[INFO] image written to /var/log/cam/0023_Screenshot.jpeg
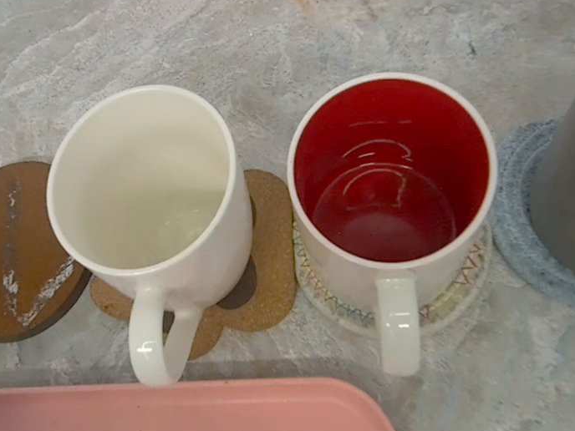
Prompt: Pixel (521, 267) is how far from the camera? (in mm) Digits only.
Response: 308

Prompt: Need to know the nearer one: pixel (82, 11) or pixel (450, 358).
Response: pixel (450, 358)

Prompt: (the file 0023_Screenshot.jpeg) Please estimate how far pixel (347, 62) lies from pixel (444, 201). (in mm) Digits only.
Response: 126

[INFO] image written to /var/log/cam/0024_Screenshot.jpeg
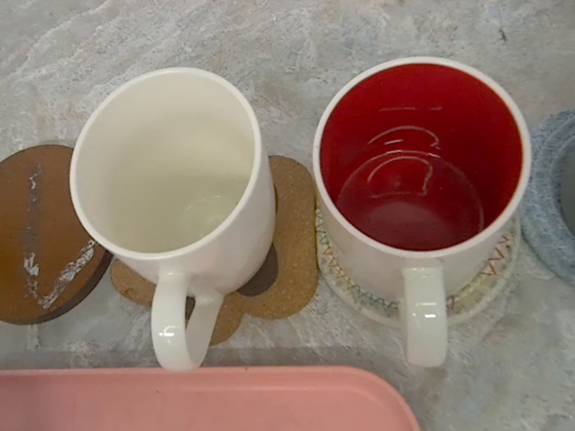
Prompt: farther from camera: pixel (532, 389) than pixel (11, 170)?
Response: no

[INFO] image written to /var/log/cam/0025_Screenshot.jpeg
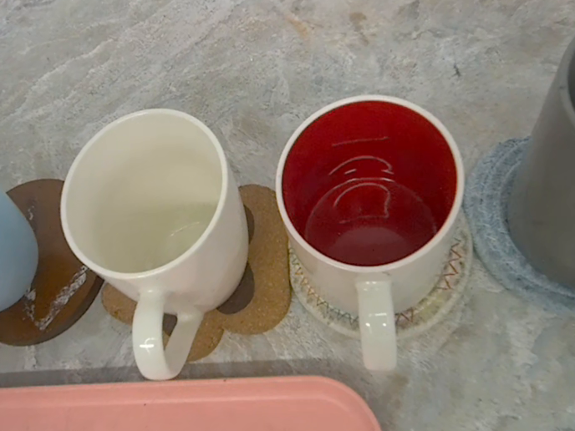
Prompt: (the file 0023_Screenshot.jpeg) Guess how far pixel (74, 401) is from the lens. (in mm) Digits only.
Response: 306

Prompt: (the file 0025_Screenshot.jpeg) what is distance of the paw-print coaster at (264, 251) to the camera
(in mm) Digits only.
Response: 357

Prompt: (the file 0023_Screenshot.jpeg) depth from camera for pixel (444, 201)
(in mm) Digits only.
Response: 297

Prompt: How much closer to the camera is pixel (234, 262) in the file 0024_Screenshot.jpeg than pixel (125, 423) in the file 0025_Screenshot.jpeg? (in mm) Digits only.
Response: 80

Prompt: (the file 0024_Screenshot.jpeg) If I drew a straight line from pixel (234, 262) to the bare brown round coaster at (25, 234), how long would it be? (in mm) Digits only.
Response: 173

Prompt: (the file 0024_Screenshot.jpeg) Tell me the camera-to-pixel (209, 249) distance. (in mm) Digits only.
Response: 222

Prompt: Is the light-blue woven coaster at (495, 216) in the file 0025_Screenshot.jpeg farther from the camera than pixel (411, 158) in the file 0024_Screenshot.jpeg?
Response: yes

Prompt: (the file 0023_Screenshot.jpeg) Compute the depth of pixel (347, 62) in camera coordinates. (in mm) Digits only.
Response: 377

